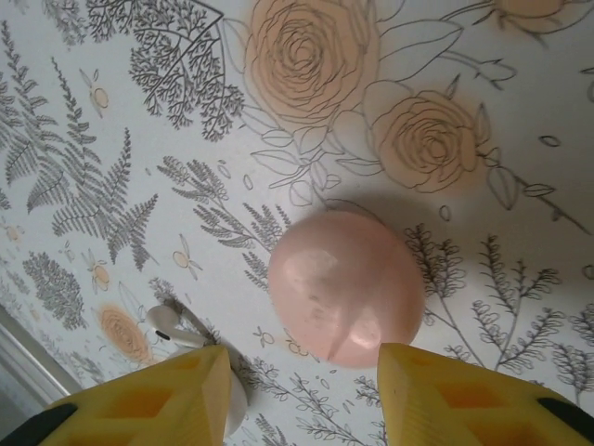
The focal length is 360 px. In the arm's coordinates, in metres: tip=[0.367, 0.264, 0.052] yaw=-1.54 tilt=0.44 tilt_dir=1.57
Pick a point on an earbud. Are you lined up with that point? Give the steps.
Earbud: at (161, 318)
Spot straight below the gripper: (325, 324)
Error right in the picture ≈ -0.089 m
Error up in the picture ≈ -0.041 m
Picture right, in the arm's axes = (cos(yaw), sin(yaw)) = (cos(-1.54), sin(-1.54)) = (0.031, -1.000)
Picture up, in the arm's axes = (-sin(yaw), cos(yaw)) = (1.000, 0.031)
Move = error right × picture right + error up × picture up = -0.089 × (0.031, -1.000) + (-0.041) × (1.000, 0.031) = (-0.044, 0.088) m
Target = tip + move = (0.367, 0.264) + (-0.044, 0.088) = (0.323, 0.352) m
Length of the move = √((-0.044)² + 0.088²) = 0.098 m
Lined up (within 0.02 m)? 0.098 ≥ 0.02, so no
